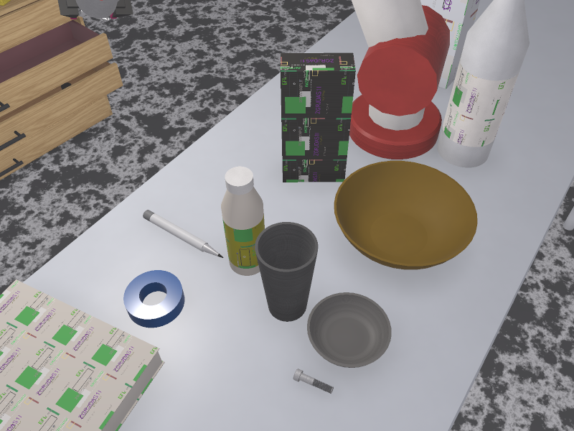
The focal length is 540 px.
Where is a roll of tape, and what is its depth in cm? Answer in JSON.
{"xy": [157, 311], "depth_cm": 60.8}
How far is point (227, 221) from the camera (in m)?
0.59
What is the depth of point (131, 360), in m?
0.55
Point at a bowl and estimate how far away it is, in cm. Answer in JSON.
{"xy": [349, 330], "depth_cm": 60.7}
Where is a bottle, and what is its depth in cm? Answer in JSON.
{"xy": [242, 220], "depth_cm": 58.5}
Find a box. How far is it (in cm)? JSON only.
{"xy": [316, 115], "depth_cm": 67.9}
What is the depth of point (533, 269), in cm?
140.8
